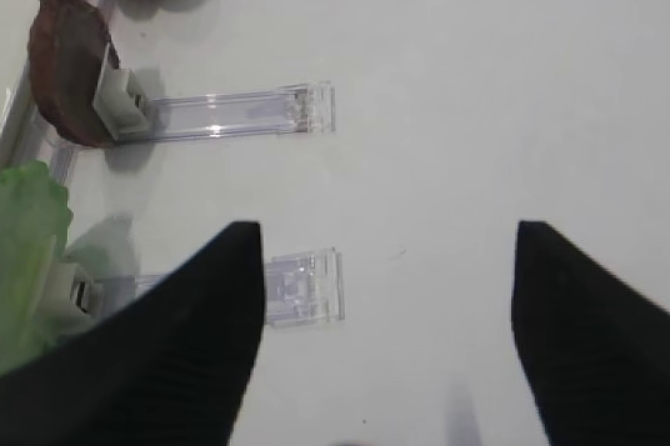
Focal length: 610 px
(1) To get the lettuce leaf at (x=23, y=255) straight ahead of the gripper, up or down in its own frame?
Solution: down
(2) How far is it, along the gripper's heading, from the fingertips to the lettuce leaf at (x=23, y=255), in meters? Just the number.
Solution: 0.138
